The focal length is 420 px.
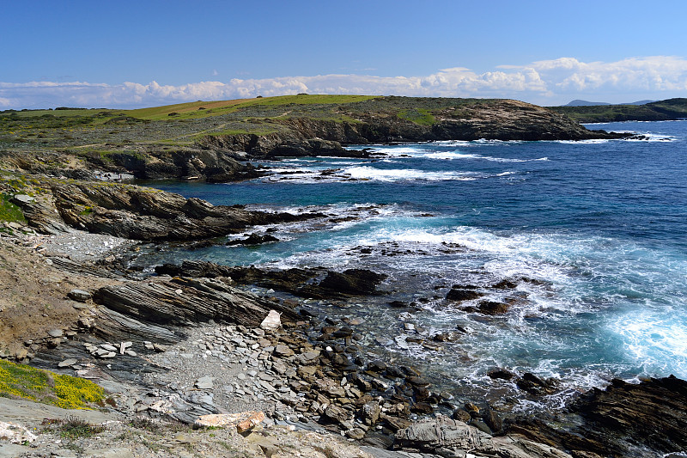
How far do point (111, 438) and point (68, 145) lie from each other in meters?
68.9

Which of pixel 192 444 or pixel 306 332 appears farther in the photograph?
pixel 306 332

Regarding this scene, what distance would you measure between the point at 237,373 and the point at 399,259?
17.3 meters

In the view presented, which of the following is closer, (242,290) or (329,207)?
(242,290)

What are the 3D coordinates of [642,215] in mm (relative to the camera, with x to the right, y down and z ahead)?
(29684, -1363, 41375)

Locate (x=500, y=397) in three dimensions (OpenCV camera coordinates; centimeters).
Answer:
(623, 670, 1659)

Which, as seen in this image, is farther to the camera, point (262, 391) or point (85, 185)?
point (85, 185)

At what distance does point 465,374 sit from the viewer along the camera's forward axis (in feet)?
59.1

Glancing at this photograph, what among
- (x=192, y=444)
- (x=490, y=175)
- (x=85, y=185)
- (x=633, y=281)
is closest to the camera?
(x=192, y=444)

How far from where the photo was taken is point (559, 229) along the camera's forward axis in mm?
38094

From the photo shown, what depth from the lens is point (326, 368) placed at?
1839 cm

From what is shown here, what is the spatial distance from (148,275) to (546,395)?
79.7ft

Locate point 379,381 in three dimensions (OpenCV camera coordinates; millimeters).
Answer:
(1499, 6394, 17547)

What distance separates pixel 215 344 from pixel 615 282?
963 inches

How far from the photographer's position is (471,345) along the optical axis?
2025 centimetres

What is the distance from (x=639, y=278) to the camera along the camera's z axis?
88.8 ft

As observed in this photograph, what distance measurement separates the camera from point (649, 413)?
1535cm

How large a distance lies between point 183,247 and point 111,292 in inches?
618

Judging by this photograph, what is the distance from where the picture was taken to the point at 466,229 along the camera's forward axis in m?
39.1

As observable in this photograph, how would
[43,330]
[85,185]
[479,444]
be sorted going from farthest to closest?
[85,185], [43,330], [479,444]

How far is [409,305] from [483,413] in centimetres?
920

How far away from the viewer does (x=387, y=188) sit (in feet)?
192

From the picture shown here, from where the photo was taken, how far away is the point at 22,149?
58000 millimetres
